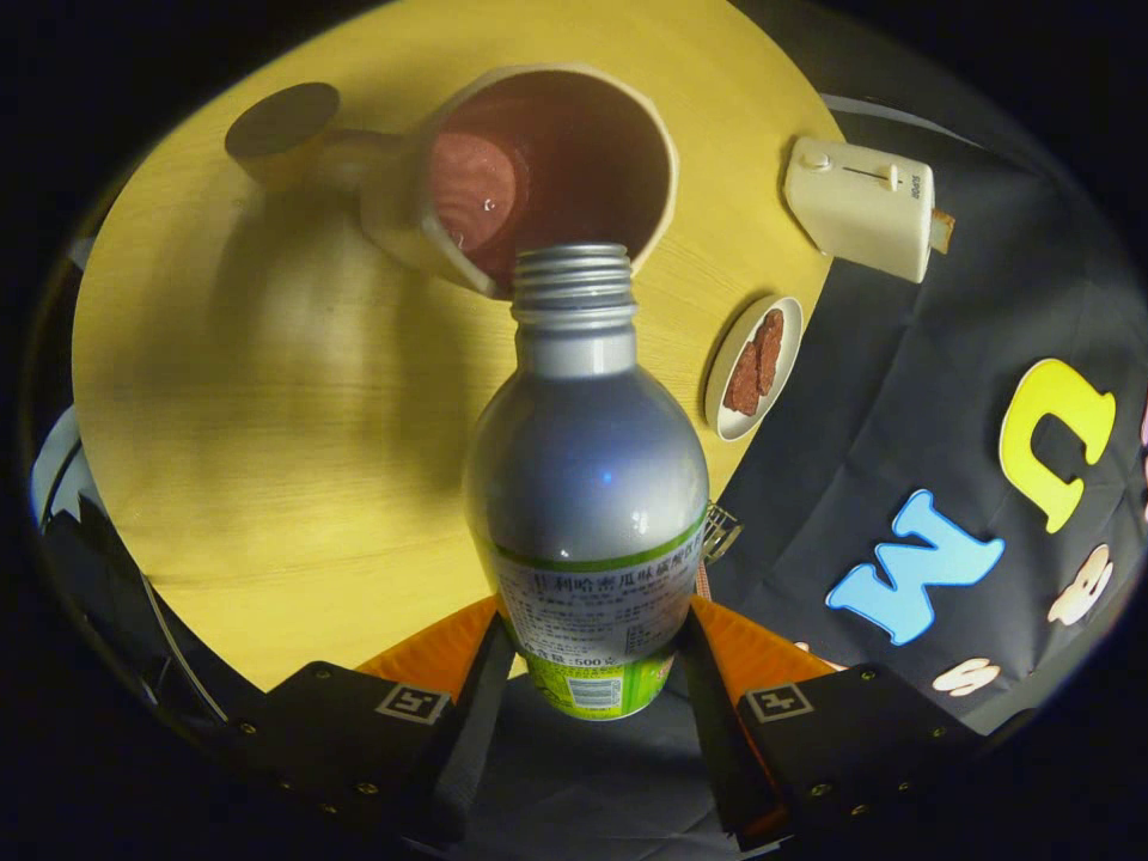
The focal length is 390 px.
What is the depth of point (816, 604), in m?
0.65
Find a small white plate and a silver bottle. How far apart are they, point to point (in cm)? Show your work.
Small white plate: at (732, 422), depth ≈ 46.4 cm
Silver bottle: at (584, 464), depth ≈ 7.6 cm
Gap across the image ≈ 17.0 cm
Depth gap = 46.4 - 7.6 = 38.8 cm
Total distance = √(gap across the image² + depth gap²) = √(17.0² + 38.8²) = 42.4 cm
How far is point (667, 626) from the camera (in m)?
0.10
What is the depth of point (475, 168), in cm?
13.5
